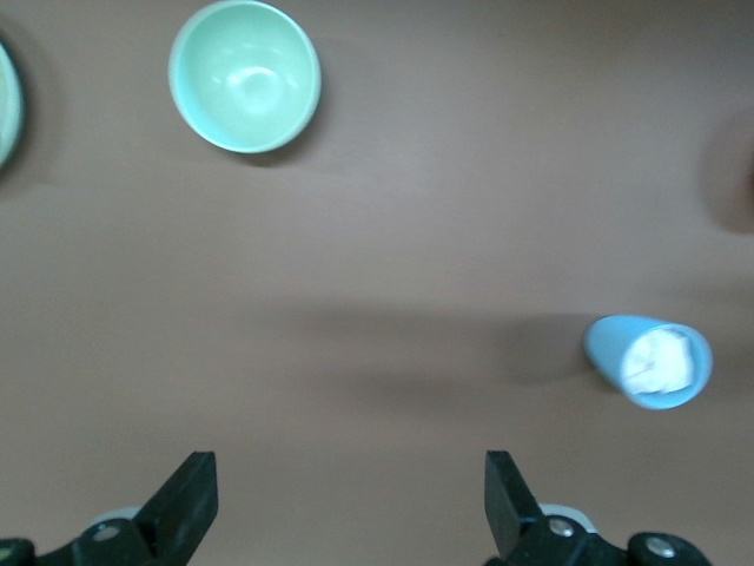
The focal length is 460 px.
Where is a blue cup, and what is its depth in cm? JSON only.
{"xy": [608, 339], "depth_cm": 45.4}
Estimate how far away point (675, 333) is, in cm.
42.4
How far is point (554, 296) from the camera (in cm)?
50.5
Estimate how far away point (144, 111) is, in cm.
47.5
